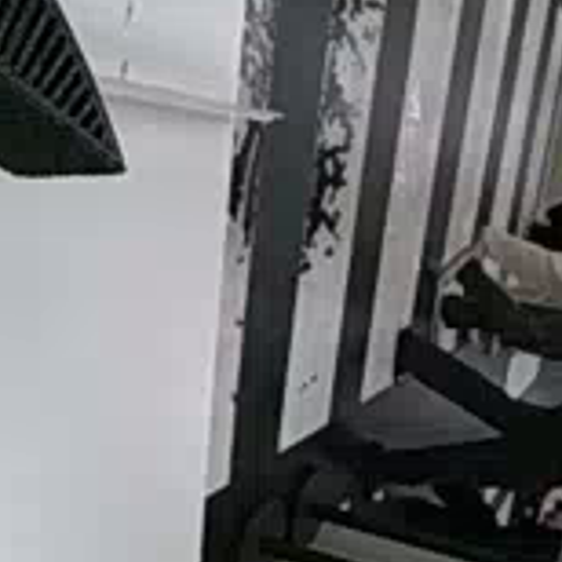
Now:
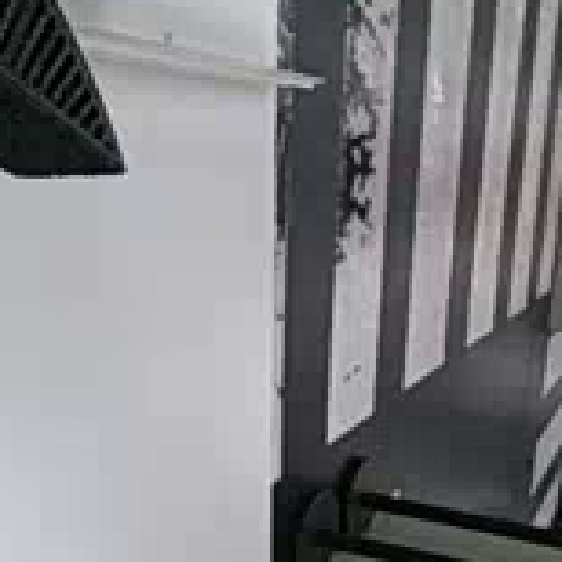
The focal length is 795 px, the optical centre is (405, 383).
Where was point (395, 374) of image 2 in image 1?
[353, 386]
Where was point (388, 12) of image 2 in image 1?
[372, 28]
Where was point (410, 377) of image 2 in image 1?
[367, 390]
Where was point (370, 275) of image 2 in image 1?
[334, 286]
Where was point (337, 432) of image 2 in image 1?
[289, 441]
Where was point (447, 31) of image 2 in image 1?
[429, 50]
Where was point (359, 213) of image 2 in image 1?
[328, 224]
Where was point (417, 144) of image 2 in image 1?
[392, 159]
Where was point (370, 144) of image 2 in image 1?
[344, 156]
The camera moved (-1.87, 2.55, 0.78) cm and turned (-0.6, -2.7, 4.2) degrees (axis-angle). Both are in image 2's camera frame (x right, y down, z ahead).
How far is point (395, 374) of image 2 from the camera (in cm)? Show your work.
Match in image 1: (353, 386)
Lens distortion: small
Without the rotation = (353, 386) rotated by (0.6, 2.7, -4.2) degrees = (391, 380)
Parallax in y = 380 − 374 = 6 px, too small to triangulate
Estimated depth ≈ 326.8 cm
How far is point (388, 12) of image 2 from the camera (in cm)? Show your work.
Match in image 1: (372, 28)
Lens distortion: small
Without the rotation = (372, 28) rotated by (0.6, 2.7, -4.2) degrees = (383, 21)
Parallax in y = 21 − 12 = 9 px, too small to triangulate
Estimated depth ≈ 261.2 cm
